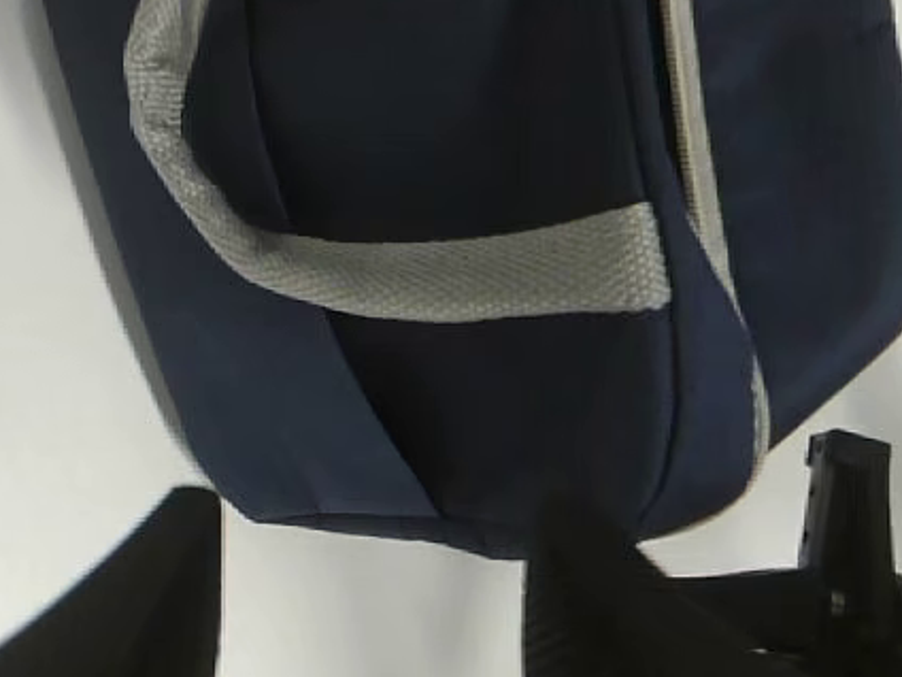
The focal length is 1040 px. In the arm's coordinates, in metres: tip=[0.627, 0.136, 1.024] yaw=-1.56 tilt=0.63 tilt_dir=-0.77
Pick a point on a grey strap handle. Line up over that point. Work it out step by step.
Grey strap handle: pixel (590, 265)
Spot straight below the gripper: (36, 463)
Gap right in the image ≈ 0.069 m
Gap up in the image ≈ 0.047 m
Image right, in the arm's axes = (cos(yaw), sin(yaw)) = (cos(-1.56), sin(-1.56)) = (0.011, -1.000)
Image up, in the arm's axes = (-sin(yaw), cos(yaw)) = (1.000, 0.011)
Move = gap right * image right + gap up * image up = 0.069 * (0.011, -1.000) + 0.047 * (1.000, 0.011) = (0.048, -0.068) m
Target = tip + move = (0.627, 0.136) + (0.048, -0.068) = (0.675, 0.068) m
Length of the move = sqrt(0.048^2 + (-0.068)^2) = 0.083 m
Already lined up (within 0.02 m)? 0.083 >= 0.02, so no
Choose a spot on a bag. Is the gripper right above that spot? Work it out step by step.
Bag: pixel (509, 175)
Spot straight below the gripper: (36, 463)
Gap right in the image ≈ 0.063 m
Gap up in the image ≈ 0.067 m
Image right, in the arm's axes = (cos(yaw), sin(yaw)) = (cos(-1.56), sin(-1.56)) = (0.011, -1.000)
Image up, in the arm's axes = (-sin(yaw), cos(yaw)) = (1.000, 0.011)
Move = gap right * image right + gap up * image up = 0.063 * (0.011, -1.000) + 0.067 * (1.000, 0.011) = (0.068, -0.062) m
Target = tip + move = (0.627, 0.136) + (0.068, -0.062) = (0.695, 0.074) m
Length of the move = sqrt(0.068^2 + (-0.062)^2) = 0.092 m
Lined up (within 0.02 m)? 0.092 >= 0.02, so no
